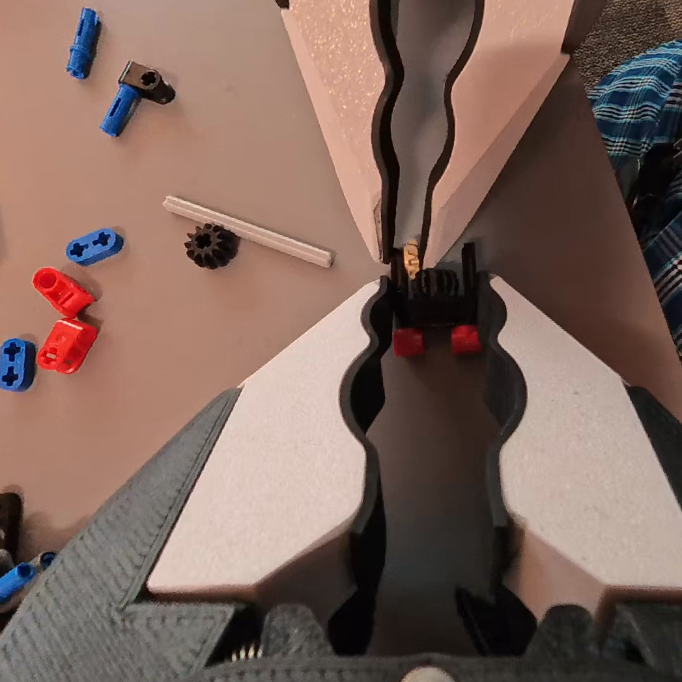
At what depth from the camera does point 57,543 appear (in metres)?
0.16

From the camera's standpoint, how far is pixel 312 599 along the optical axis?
0.07 meters

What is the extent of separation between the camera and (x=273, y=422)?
0.09 m

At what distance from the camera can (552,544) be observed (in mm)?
63

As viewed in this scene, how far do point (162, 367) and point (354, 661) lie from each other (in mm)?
128

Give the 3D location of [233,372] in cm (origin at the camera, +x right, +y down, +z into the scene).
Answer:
(-3.0, 0.9, 16.3)

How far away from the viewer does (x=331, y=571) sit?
0.232ft

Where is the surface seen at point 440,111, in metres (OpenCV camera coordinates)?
(0.033, -0.075, 0.167)

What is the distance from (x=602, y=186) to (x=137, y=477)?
0.15 metres

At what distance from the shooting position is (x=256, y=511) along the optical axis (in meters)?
0.07

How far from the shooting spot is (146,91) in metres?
0.18

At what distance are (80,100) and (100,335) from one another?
0.08 m

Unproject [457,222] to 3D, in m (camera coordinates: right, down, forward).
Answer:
(0.032, -0.032, 0.137)

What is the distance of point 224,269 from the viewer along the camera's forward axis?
170mm

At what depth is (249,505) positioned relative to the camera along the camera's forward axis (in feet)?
0.25
